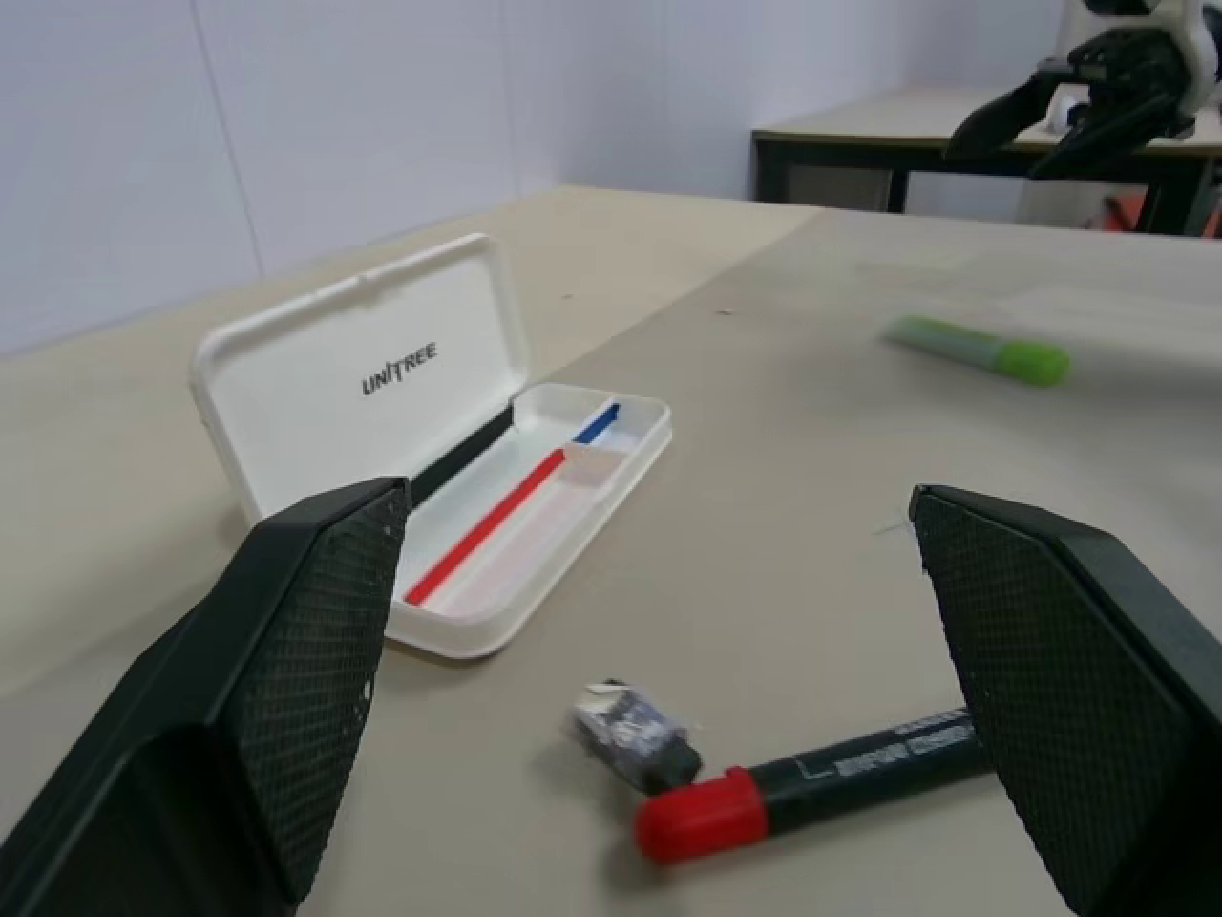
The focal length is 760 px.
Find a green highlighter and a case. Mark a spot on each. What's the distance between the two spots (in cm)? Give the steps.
Green highlighter: pixel (1028, 362), depth ≈ 43.1 cm
Case: pixel (392, 371), depth ≈ 30.2 cm
Difference across the image ≈ 32.9 cm
Depth difference = 43.1 − 30.2 = 12.9 cm
Straight-line distance = √(difference across the image² + depth difference²) = √(32.9² + 12.9²) = 35.3 cm
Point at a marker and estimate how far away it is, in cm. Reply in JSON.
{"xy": [745, 807], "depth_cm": 18.7}
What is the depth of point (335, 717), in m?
0.075
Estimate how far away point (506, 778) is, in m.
0.205
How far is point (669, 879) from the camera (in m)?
0.181
